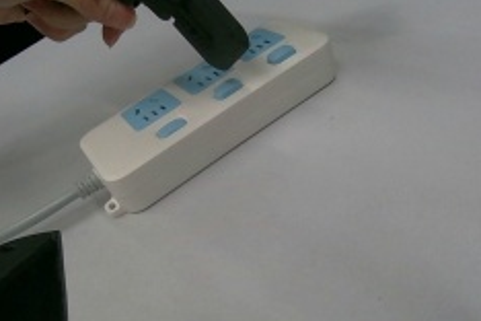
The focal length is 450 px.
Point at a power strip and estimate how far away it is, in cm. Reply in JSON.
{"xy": [151, 147], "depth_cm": 25.8}
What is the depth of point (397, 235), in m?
0.197
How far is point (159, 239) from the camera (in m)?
0.247
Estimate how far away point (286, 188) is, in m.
0.240
